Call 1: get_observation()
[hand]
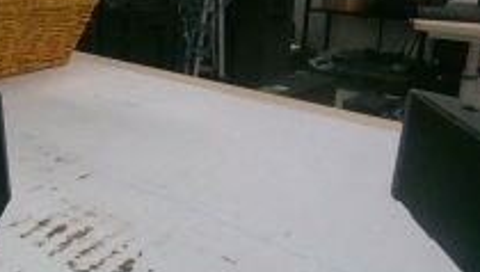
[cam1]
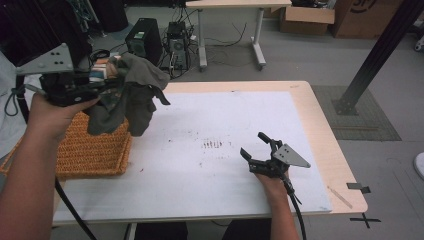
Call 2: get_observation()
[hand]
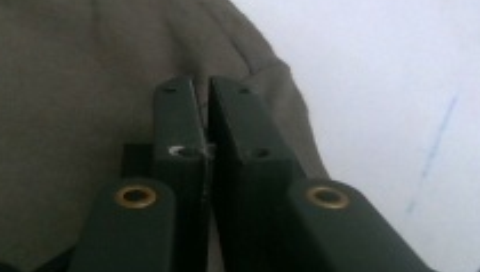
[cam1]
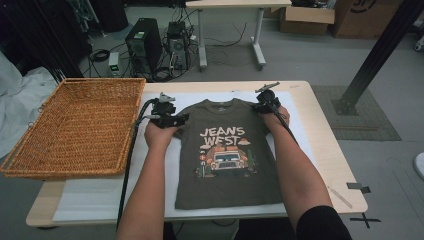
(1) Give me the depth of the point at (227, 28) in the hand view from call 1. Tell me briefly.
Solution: About 255.6 cm.
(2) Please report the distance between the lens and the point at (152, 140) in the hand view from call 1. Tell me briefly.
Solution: 36.0 cm.
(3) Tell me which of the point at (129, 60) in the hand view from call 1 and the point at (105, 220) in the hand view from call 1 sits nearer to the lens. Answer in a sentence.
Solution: The point at (105, 220) in the hand view from call 1 sits closer.
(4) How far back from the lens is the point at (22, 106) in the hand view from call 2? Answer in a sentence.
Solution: The depth is 10.7 cm.
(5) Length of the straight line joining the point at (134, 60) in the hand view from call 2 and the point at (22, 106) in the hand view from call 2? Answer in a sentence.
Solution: It's about 2.8 cm.
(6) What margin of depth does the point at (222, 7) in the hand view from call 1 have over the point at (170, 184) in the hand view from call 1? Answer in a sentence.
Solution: The point at (222, 7) in the hand view from call 1 is farther by 218.3 cm.
